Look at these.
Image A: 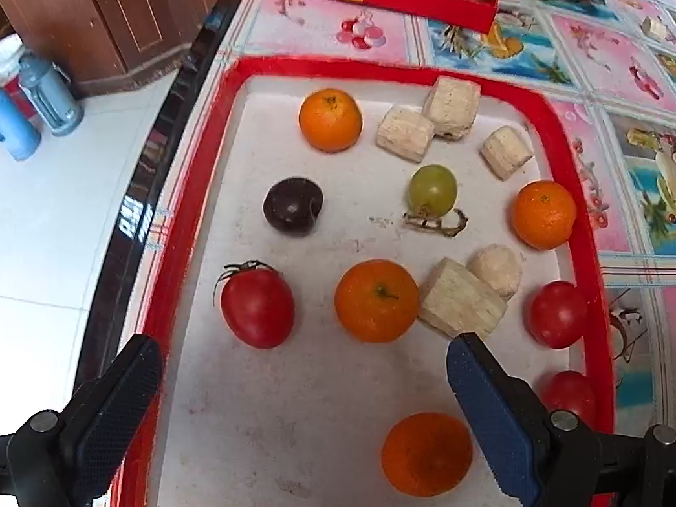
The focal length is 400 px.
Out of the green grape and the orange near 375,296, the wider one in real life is the orange.
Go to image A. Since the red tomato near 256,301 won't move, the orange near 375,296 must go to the left in the image to meet it.
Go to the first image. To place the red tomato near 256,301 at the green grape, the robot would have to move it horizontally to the right in the image.
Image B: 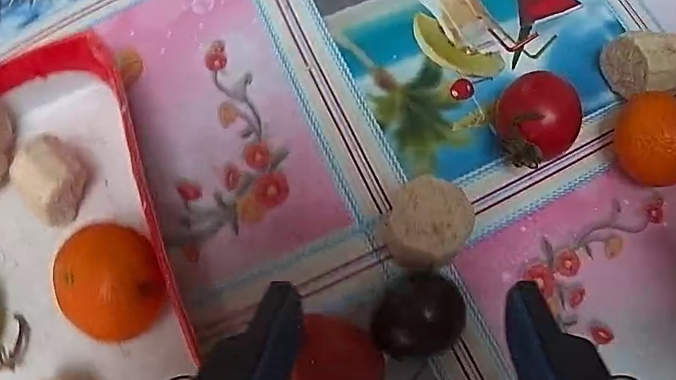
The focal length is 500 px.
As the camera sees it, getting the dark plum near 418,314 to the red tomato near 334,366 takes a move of 22 millimeters left, 13 millimeters down and 6 millimeters back.
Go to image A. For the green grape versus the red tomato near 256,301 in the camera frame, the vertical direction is up.
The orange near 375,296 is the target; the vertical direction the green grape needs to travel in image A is down.
